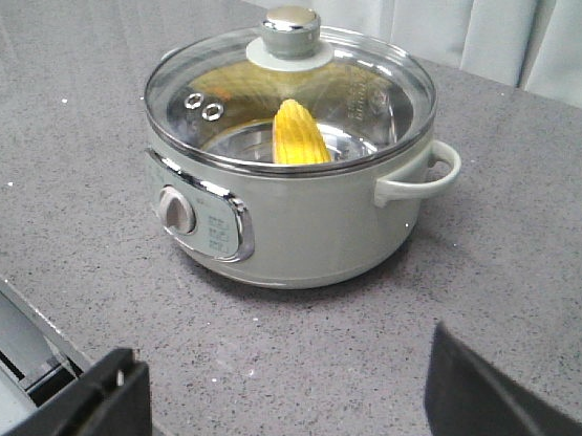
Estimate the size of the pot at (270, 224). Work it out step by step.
True span ≈ 24.1 cm
Edge pixels: (154, 208), (434, 92)
Span in pixels = √((434 − 154)² + (208 − 92)²) = 303 px
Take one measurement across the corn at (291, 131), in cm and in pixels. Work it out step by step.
True span ≈ 4.4 cm
Edge pixels: (273, 131), (319, 131)
Span in pixels = 319 − 273 = 46 px
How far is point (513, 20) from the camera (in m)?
0.661
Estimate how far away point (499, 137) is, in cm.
62.0
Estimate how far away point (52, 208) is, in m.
0.532
